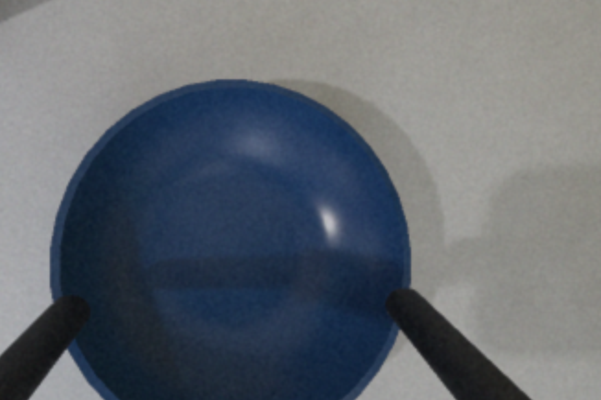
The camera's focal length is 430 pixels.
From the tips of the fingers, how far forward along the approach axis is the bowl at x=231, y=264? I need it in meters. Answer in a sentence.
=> Along the tool axis, the bowl at x=231, y=264 sits beyond the tool tip by 0.037 meters.
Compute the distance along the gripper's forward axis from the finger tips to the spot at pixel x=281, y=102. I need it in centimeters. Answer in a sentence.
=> Measured along the approach axis, the fingertips are short of the spot at pixel x=281, y=102 by 3.5 centimeters.
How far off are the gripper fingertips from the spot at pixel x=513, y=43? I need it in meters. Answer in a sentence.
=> The gap between the jaw tips and the spot at pixel x=513, y=43 is about 0.193 meters.
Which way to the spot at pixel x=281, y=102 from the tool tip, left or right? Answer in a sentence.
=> Compared with the jaws, the spot at pixel x=281, y=102 is off to the right.
